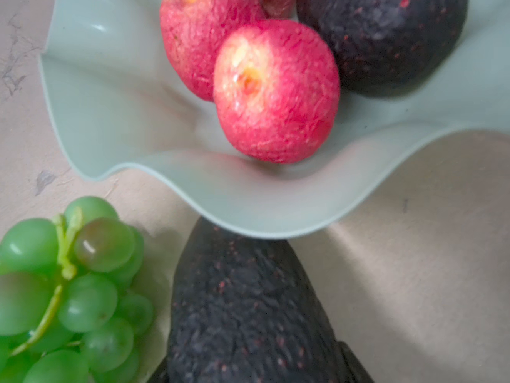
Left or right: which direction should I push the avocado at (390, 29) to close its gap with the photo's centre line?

left

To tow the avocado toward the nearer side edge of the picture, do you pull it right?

yes

